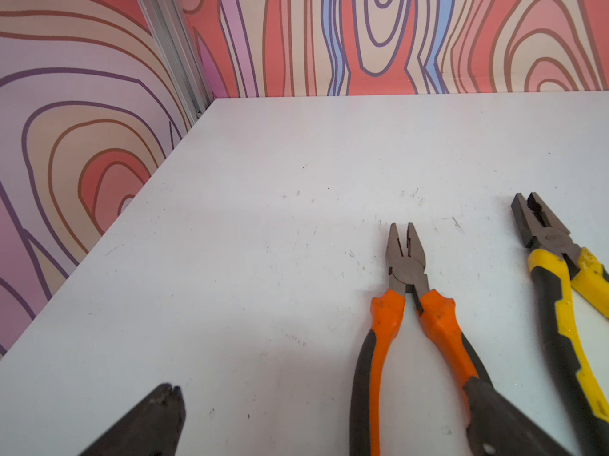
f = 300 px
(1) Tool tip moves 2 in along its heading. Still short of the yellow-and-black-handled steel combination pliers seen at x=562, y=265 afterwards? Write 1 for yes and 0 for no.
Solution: 1
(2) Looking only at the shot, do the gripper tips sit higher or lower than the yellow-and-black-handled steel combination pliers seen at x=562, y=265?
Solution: lower
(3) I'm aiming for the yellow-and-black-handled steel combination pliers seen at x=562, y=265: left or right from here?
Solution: right
